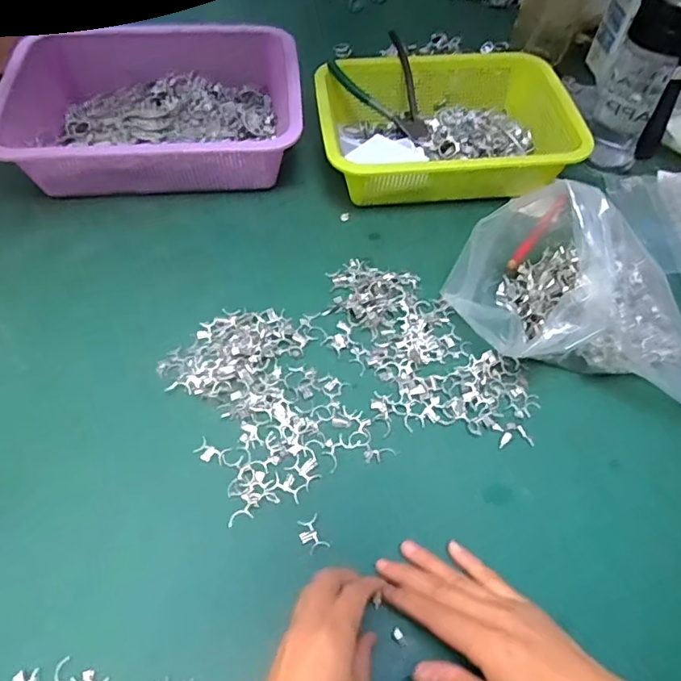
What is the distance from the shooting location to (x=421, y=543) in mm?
403

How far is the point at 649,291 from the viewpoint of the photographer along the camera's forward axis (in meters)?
0.49

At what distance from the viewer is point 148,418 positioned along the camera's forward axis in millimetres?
446

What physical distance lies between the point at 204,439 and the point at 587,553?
299 mm

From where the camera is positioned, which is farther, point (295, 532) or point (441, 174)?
point (441, 174)

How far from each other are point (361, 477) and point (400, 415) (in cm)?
6.1

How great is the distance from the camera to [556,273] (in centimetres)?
48.7

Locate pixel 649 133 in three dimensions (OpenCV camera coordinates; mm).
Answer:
(328, -219, 587)

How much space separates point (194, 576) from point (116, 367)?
0.19 m

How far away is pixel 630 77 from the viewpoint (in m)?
0.65

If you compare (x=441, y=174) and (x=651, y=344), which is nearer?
(x=651, y=344)

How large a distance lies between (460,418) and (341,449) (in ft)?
0.33

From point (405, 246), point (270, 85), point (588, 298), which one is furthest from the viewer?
point (270, 85)

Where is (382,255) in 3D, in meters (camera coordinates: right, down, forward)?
(0.043, -0.087, 0.564)

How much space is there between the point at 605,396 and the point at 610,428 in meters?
0.03

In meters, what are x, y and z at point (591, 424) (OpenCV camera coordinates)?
(0.202, 0.068, 0.447)

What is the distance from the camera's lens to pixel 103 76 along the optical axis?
2.147 feet

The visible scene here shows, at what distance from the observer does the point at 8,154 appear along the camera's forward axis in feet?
1.71

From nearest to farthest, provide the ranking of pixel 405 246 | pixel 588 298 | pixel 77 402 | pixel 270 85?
1. pixel 588 298
2. pixel 77 402
3. pixel 405 246
4. pixel 270 85

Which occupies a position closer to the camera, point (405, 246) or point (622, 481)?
point (622, 481)

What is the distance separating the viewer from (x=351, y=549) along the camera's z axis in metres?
0.39

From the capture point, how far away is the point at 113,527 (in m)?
0.40

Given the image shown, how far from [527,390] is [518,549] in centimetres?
12.9
